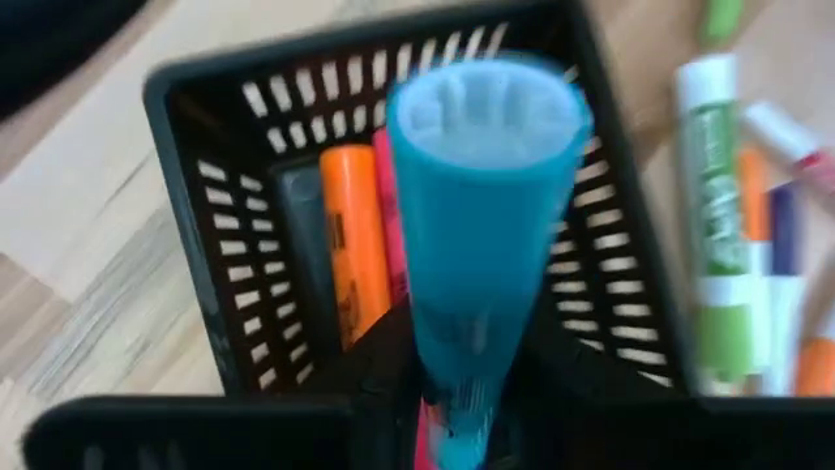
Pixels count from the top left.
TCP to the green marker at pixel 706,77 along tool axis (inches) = 3
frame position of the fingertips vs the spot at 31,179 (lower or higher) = lower
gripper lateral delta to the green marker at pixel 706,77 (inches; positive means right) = 4
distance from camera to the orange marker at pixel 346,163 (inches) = 5
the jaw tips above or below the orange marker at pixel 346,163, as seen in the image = below
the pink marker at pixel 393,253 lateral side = left
